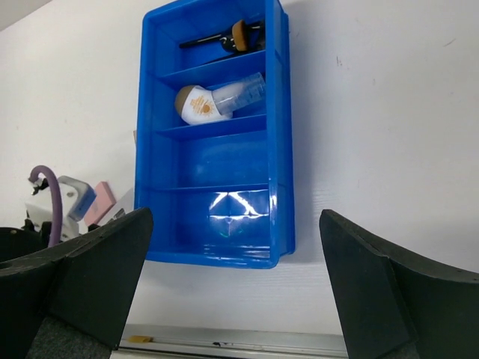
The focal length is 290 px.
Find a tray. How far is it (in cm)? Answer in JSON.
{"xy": [210, 160], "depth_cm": 43.4}
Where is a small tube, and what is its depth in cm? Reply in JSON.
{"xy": [246, 90], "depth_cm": 38.2}
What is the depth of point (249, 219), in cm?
39.9
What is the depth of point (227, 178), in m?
0.420
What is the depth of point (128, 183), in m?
0.504
